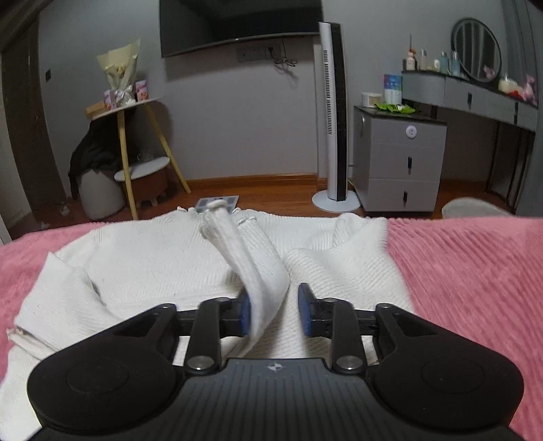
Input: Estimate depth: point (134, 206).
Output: It's 1255 mm away.
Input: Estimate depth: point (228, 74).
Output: It's 1244 mm away.
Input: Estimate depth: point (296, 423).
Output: It's 39 mm away.
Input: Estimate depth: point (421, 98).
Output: It's 908 mm away.
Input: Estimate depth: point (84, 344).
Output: It's 52 mm away.
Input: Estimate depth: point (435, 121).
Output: It's 874 mm away.
